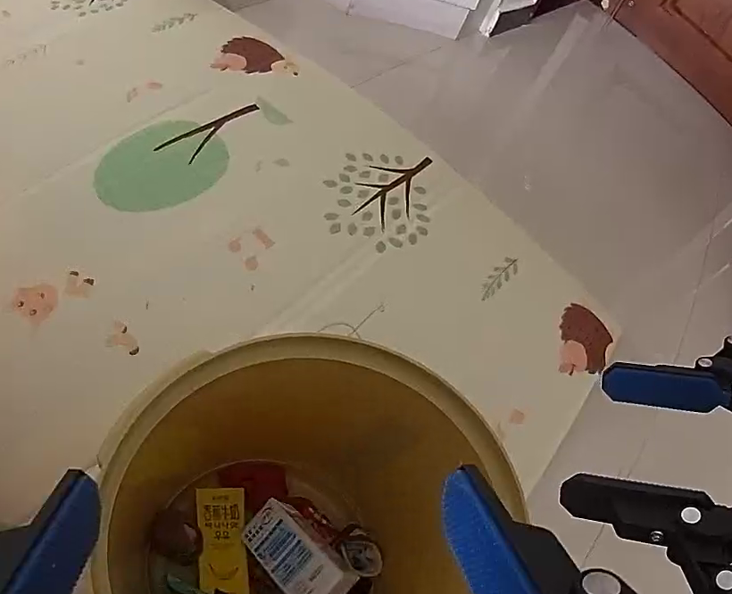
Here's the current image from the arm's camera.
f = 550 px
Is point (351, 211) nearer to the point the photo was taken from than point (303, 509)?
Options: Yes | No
No
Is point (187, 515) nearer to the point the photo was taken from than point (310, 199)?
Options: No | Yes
Yes
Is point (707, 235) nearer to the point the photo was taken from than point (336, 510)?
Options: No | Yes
No
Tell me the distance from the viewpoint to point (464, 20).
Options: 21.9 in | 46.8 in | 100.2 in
46.8 in
